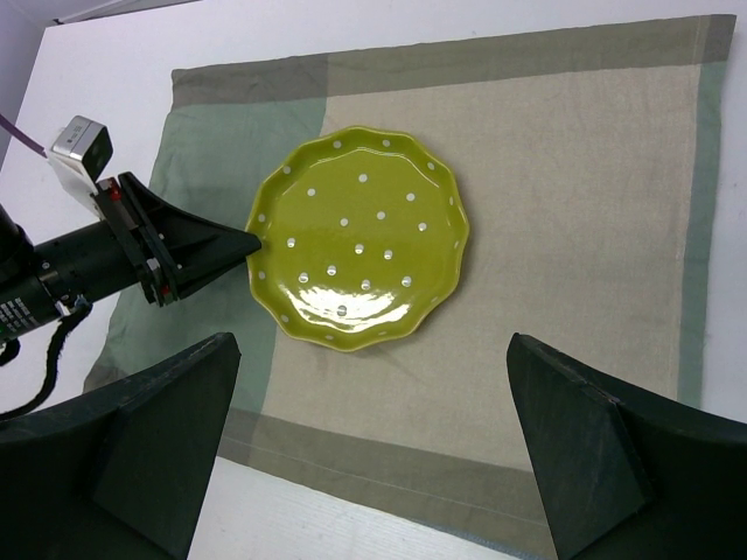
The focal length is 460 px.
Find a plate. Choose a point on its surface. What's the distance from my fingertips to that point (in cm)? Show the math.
Where the fingertips would meet: pixel (369, 342), depth ~ 14.9 cm
Plate: pixel (358, 218), depth ~ 40.9 cm
Forward = object depth - fingertip depth = 40.9 - 14.9 = 26.0 cm
Right of the fingertips ~ -0.9 cm
Down from the fingertips ~ -7.4 cm
Total distance = sqrt(forward**2 + right**2 + down**2) = sqrt(26.0**2 + (-0.9)**2 + (-7.4)**2) = 27.0 cm
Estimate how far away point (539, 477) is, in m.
0.120
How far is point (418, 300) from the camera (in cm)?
37.6
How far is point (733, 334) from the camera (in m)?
0.300
